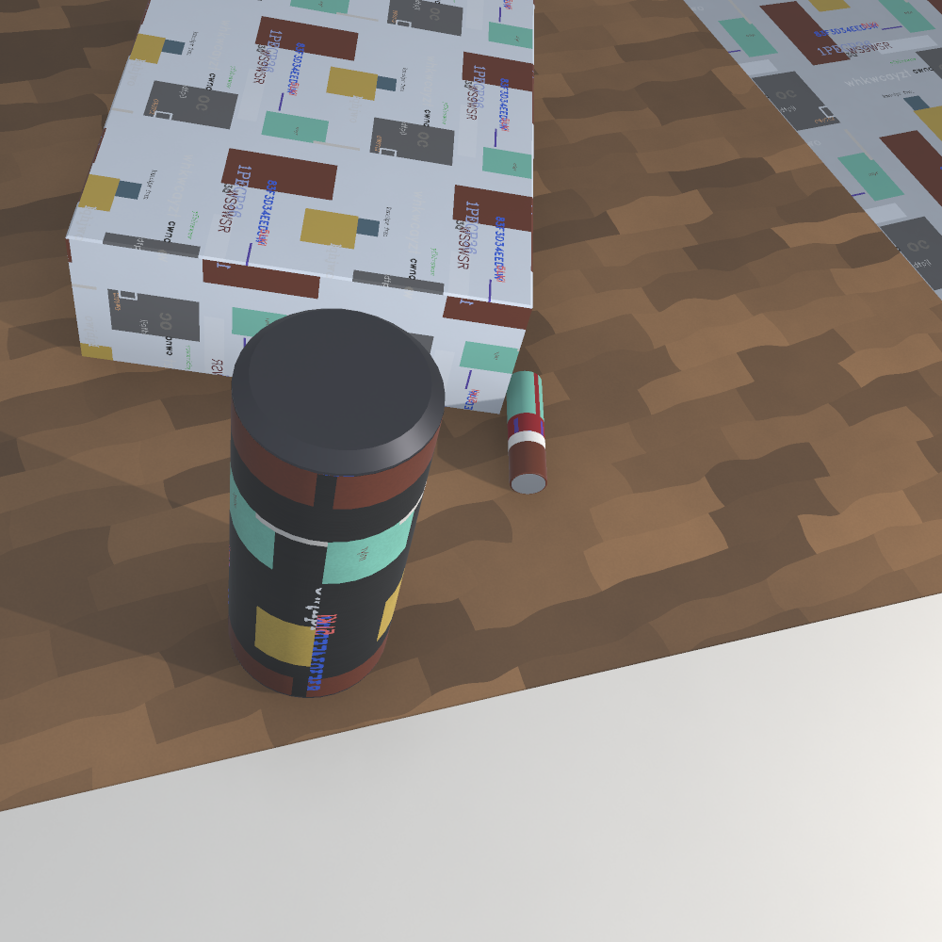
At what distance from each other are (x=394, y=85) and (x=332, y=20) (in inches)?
1.84

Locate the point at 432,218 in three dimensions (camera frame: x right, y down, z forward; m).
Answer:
(-0.014, -0.094, 0.431)

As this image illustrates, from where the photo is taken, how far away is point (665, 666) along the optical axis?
0.409 metres

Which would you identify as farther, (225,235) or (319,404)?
(225,235)

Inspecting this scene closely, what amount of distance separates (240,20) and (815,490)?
30.3 centimetres

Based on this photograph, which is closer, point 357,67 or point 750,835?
point 750,835

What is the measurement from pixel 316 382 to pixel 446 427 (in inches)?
6.81

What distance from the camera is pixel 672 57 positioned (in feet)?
2.063

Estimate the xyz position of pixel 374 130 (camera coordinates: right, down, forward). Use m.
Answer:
(-0.038, -0.133, 0.454)

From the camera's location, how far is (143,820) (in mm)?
348

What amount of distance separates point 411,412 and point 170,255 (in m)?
0.157

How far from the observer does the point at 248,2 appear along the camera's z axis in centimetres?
48.7

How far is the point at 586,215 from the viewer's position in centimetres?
54.2

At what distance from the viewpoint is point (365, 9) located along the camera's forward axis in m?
0.499

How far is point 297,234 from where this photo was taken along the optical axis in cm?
41.4

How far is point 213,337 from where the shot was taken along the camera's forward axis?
432 mm

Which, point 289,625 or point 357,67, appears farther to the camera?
point 357,67
